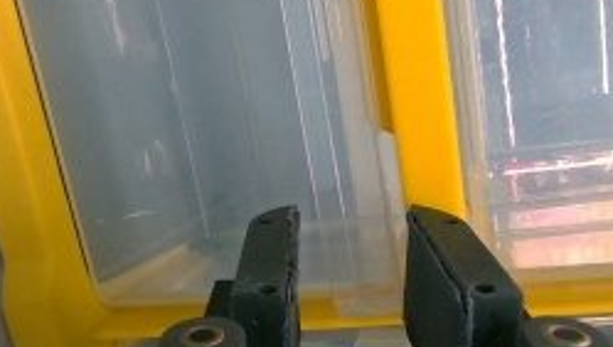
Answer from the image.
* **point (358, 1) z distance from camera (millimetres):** 94
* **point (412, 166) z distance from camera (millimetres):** 94
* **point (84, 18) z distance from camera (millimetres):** 128
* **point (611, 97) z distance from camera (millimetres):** 90
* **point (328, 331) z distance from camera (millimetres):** 101
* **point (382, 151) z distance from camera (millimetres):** 93
